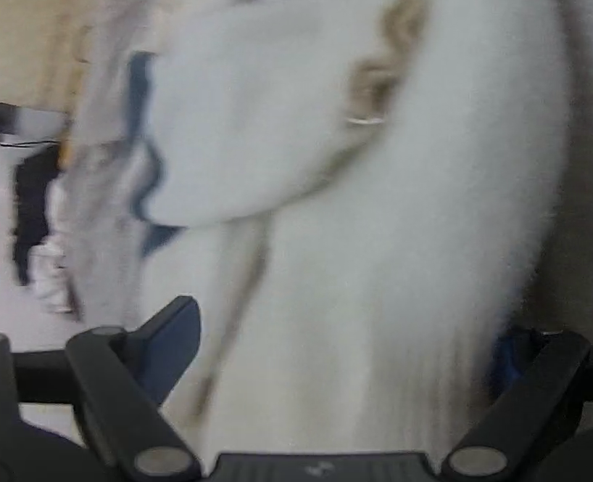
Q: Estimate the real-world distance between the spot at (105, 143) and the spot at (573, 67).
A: Roughly 32.0 inches.
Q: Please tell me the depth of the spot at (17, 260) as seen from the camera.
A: I'd say 55.1 inches.
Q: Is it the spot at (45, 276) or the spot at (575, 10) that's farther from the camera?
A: I think the spot at (45, 276).
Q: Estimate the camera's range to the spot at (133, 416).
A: I'd say 2.7 inches.
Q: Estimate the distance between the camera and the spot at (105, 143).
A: That's 33.3 inches.
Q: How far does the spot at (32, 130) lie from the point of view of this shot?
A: It's roughly 54.1 inches from the lens.
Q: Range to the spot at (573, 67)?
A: It's roughly 6.0 inches from the lens.
